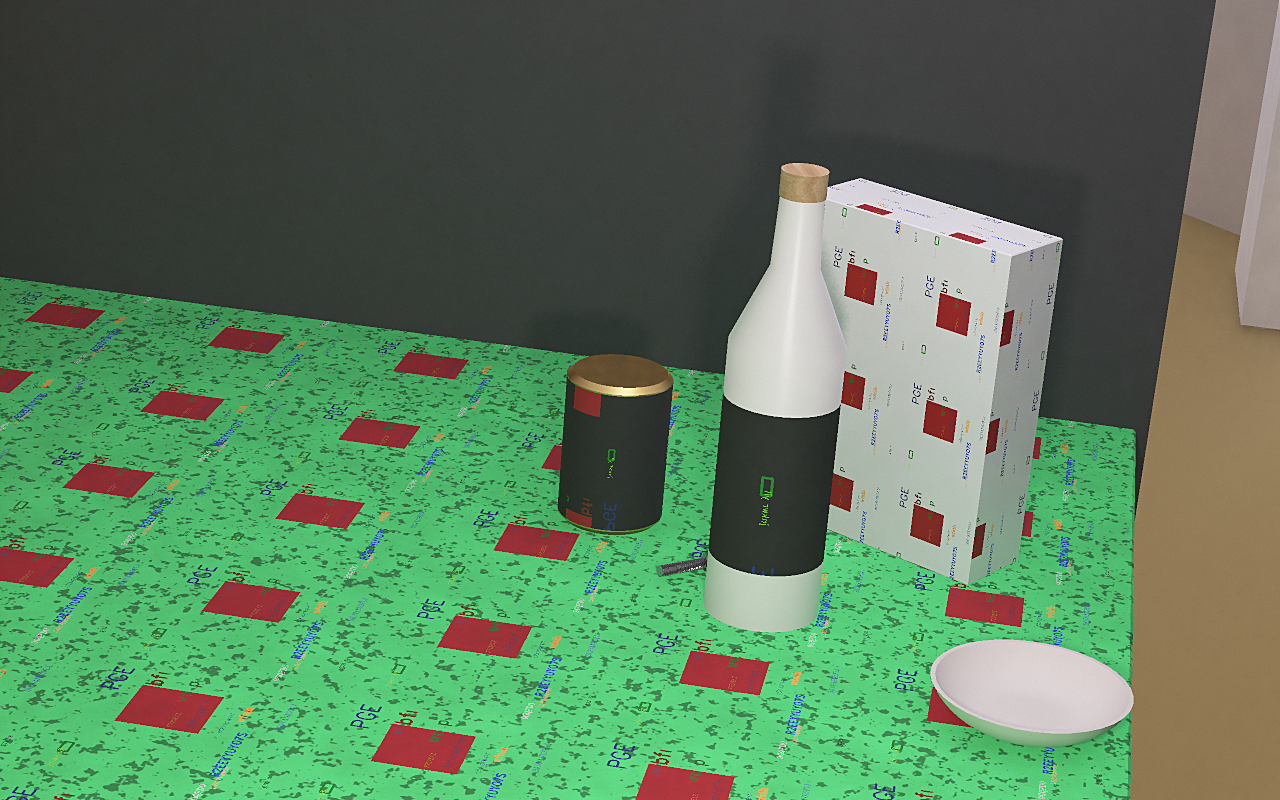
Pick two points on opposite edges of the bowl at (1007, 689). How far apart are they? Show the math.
Real size: about 12.1 cm
Opposite edges: (931, 677), (1129, 710)
Size in pixels = sqrt((1129 - 931)^2 + (710 - 677)^2) = 201 px
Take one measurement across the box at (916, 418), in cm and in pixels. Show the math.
Real size: about 24.7 cm
Opposite edges: (897, 556), (946, 204)
Size in pixels = sqrt((946 - 897)^2 + (556 - 204)^2) = 355 px
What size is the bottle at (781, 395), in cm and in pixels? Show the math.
Real size: about 30.6 cm
Opposite edges: (756, 630), (807, 164)
Size in pixels = sqrt((807 - 756)^2 + (630 - 164)^2) = 469 px
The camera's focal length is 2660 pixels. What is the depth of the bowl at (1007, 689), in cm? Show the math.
Depth = focal length * real size / size in pixels = 2660 * 12.1 / 201 = 160.1 cm
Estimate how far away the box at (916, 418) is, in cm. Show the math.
Depth = focal length * real size / size in pixels = 2660 * 24.7 / 355 = 185.1 cm
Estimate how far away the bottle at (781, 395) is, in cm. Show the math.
Depth = focal length * real size / size in pixels = 2660 * 30.6 / 469 = 173.6 cm
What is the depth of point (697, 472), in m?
1.973
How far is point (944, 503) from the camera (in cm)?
181.8
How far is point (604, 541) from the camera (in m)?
1.843
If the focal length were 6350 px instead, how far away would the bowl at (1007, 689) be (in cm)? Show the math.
Depth = focal length * real size / size in pixels = 6350 * 12.1 / 201 = 382.3 cm
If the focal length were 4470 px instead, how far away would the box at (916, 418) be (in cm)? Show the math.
Depth = focal length * real size / size in pixels = 4470 * 24.7 / 355 = 311.0 cm
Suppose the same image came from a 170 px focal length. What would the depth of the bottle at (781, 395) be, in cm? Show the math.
Depth = focal length * real size / size in pixels = 170 * 30.6 / 469 = 11.1 cm
